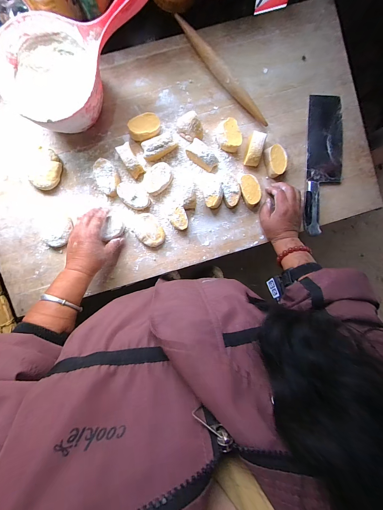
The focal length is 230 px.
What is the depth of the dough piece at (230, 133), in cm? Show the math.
Endpoints: (229, 117), (229, 153)
Physical size ~ 6.9 cm
Size in the image = 153 - 117 = 36 px
Distance from the camera = focal length * physical size / size in the image = 230 * 6.9 / 36 = 44.1 cm
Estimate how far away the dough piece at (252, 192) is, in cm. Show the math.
Endpoints: (246, 174), (255, 206)
Physical size ~ 6.6 cm
Size in the image = sqrt((255 - 246)**2 + (206 - 174)**2) = 33 px
Distance from the camera = focal length * physical size / size in the image = 230 * 6.6 / 33 = 46.0 cm
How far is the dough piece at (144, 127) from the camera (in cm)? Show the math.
Endpoints: (129, 133), (160, 120)
Physical size ~ 6.3 cm
Size in the image = sqrt((160 - 129)**2 + (133 - 120)**2) = 34 px
Distance from the camera = focal length * physical size / size in the image = 230 * 6.3 / 34 = 42.6 cm
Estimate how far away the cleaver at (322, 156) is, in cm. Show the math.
Endpoints: (326, 95), (319, 235)
Physical size ~ 28.3 cm
Size in the image = sqrt((326 - 319)**2 + (235 - 95)**2) = 140 px
Distance from the camera = focal length * physical size / size in the image = 230 * 28.3 / 140 = 46.5 cm
